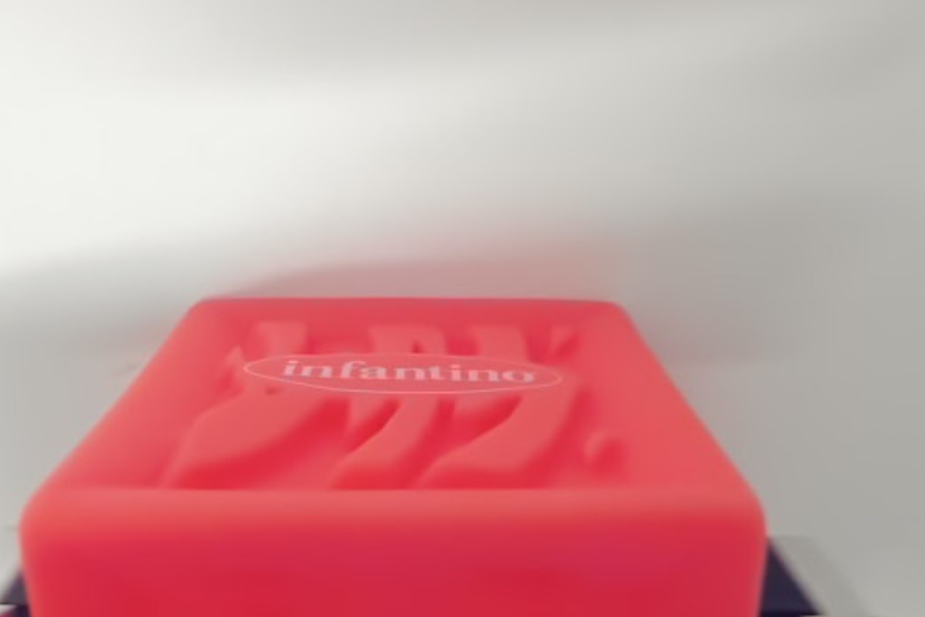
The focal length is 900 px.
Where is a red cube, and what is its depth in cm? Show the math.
Pixel: (358, 521)
Edges: (24, 521), (763, 521)
Apparent size = 763 − 24 = 739 px
True size ≈ 5.8 cm
Depth = focal length × true size / apparent size = 900 × 5.8 / 739 = 7.1 cm
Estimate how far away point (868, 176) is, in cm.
10.8
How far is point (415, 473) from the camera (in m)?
0.078
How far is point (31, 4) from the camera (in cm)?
10.3
